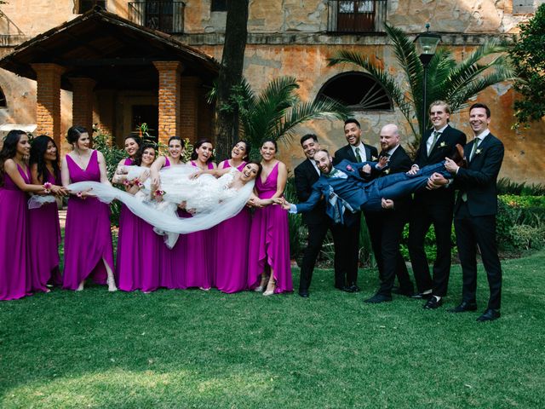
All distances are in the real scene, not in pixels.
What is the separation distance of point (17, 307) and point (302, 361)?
340 centimetres

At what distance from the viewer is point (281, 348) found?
4457mm

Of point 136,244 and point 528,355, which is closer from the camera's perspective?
point 528,355

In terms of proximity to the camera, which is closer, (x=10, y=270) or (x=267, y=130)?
(x=10, y=270)

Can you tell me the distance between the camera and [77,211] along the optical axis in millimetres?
6320

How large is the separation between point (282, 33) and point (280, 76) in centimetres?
132

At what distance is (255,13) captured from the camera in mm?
16188

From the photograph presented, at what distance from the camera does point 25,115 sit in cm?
1728

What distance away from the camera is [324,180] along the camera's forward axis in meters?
6.06

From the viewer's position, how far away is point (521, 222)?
37.4ft

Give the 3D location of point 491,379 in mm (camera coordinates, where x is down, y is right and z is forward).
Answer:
(1326, 1661, 3865)

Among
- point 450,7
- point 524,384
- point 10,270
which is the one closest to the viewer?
point 524,384

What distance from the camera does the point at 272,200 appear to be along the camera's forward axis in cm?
616

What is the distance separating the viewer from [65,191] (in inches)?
242

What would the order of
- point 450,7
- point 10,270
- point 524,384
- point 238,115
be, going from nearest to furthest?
1. point 524,384
2. point 10,270
3. point 238,115
4. point 450,7

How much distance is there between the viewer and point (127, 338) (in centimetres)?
463

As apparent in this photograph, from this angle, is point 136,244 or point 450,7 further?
point 450,7

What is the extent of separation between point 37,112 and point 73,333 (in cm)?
1226

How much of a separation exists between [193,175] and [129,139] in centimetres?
100

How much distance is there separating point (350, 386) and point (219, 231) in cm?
321

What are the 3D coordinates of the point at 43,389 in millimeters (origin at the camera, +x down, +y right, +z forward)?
(1304, -1609, 3592)

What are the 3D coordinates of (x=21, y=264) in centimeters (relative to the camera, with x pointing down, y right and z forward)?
(71, -298, 606)

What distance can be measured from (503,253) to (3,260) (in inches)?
343
